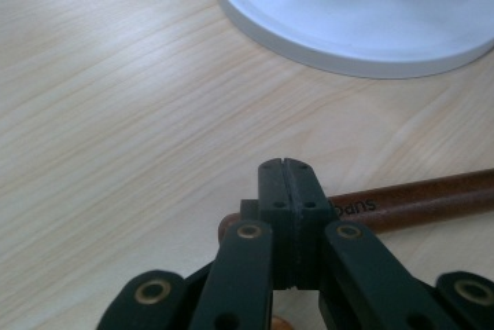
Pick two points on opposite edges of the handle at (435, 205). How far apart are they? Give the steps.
Actual size ≈ 1.7 cm
Endpoints: (431, 180), (438, 221)
Size in pixels = √((438 - 431)² + (221 - 180)²) = 42 px
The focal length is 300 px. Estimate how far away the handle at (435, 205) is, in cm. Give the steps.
Distance = focal length · actual size / size in pixels = 300 · 1.7 / 42 = 12.1 cm
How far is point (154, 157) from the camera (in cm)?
14.5
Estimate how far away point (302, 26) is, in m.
0.172
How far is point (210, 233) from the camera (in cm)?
12.8
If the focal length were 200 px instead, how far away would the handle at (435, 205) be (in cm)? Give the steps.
Distance = focal length · actual size / size in pixels = 200 · 1.7 / 42 = 8.1 cm
